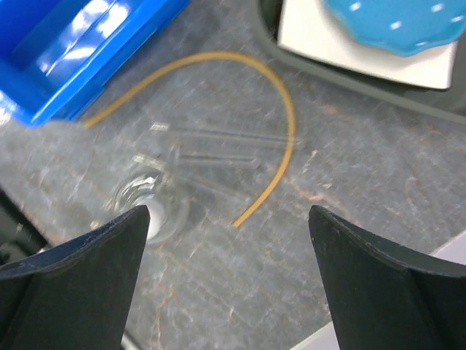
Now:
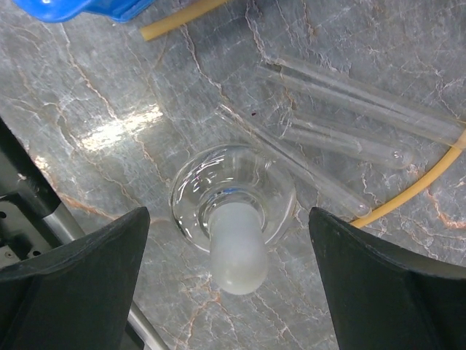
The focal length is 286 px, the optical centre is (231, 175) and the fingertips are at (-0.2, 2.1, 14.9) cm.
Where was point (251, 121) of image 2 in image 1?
[158, 160]
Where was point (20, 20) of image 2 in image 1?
[15, 133]
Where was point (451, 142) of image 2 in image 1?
[284, 146]
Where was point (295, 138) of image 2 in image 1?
[188, 164]
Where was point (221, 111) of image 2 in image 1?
[138, 158]
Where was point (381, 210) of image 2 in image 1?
[260, 198]
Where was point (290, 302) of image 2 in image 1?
[227, 286]
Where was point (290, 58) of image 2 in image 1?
[170, 120]
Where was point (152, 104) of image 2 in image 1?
[96, 163]
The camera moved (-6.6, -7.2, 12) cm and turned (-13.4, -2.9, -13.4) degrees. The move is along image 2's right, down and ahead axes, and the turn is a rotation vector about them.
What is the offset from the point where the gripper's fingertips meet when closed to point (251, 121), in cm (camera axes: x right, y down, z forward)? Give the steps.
Match in image 1: (158, 160)
Lens distortion: small
Corrected for the turn = (158, 160) rotated by (13.4, 2.9, 13.4) degrees = (184, 76)
Disparity in x = 184 − 251 = -67 px
Pixels from centre = 184 − 231 = -47 px
Depth = (focal length × move right − pixels from centre × move ahead) ÷ disparity = (286 × (-6.6) − (-47) × 12) ÷ (-67) = (-1887.6 − (-564)) ÷ (-67) = -1323.6 ÷ (-67) = 19.8 cm
Right of the camera = (x − centre x) × depth ÷ focal length = (251 − 231) × 19.8 ÷ 286 = 1.4 cm
Down from the camera = (y − centre y) × depth ÷ focal length = (121 − 175) × 19.8 ÷ 286 = -3.7 cm
From the fingertips = (right, down, depth) − fingertips = (1.4, -3.7, 19.8) − (-0.2, 2.1, 14.9) = (1.6, -5.8, 4.9) cm
Between the fingers? no
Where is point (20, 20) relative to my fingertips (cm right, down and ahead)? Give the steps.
Match in image 1: (15, 133)
Lens distortion: small, but the shift is too small to rely on once the turn is undone
Depth by eye ≈ 16.6 cm
Right of the camera ≈ -12.4 cm
Down from the camera ≈ -9.1 cm
From the fingertips = (right, down, depth) − fingertips = (-12.4, -9.1, 16.6) − (-0.2, 2.1, 14.9) = (-12.2, -11.2, 1.7) cm
Between the fingers? no
